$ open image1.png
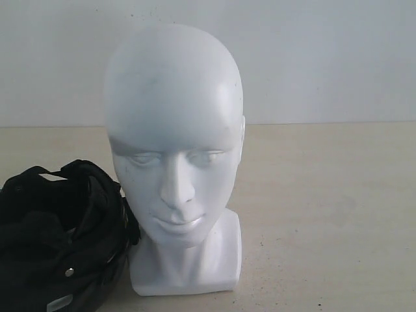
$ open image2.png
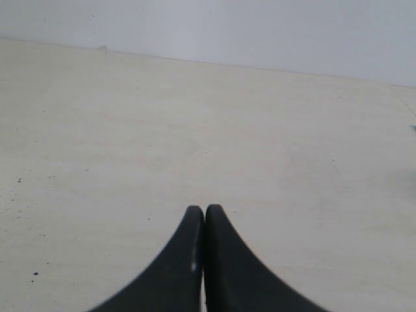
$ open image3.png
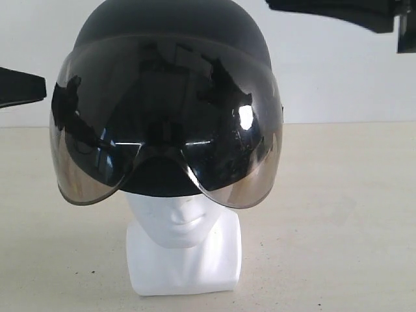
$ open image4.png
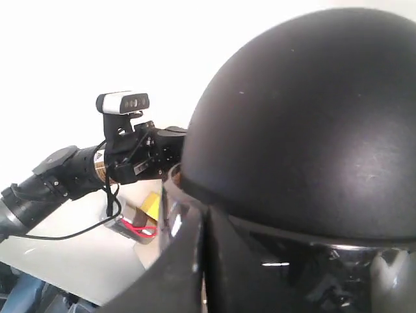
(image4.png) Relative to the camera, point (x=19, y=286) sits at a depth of 1.443 m.
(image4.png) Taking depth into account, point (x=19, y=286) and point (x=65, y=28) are 1.282 m apart.
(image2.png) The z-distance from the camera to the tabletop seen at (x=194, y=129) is 0.479 m.
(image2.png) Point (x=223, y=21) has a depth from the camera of 0.639 m.
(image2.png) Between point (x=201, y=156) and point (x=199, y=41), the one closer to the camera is point (x=201, y=156).
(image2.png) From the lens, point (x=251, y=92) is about 0.601 m away.
